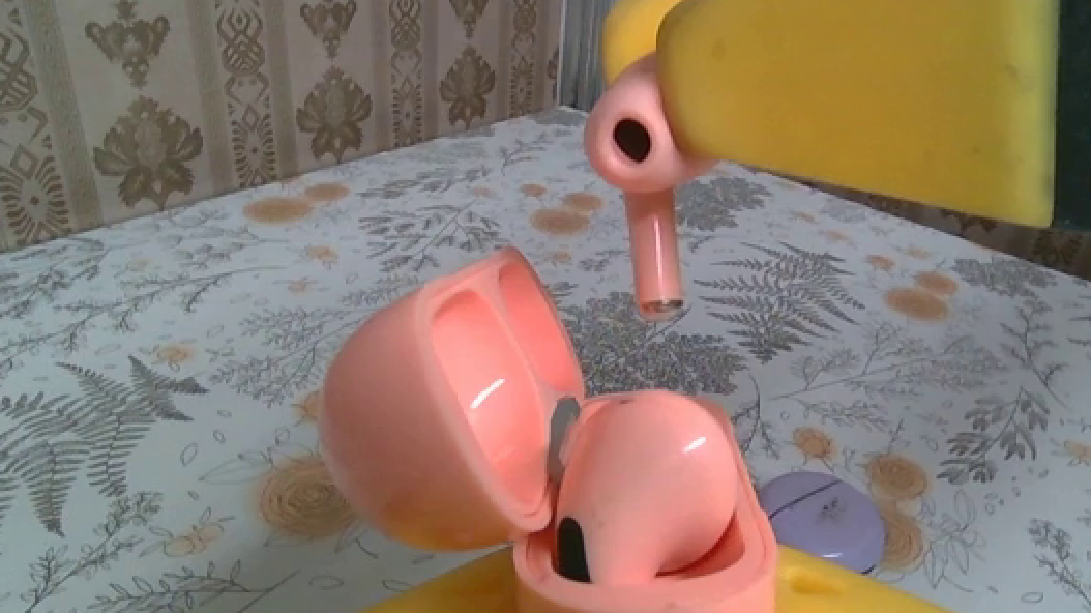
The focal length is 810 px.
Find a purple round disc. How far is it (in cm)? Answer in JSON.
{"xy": [822, 518], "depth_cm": 29.8}
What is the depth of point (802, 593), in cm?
7.7
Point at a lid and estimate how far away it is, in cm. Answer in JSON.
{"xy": [450, 400], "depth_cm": 5.5}
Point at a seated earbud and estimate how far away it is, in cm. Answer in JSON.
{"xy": [649, 493], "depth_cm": 6.3}
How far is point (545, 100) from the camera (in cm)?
82.2
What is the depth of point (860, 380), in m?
0.423
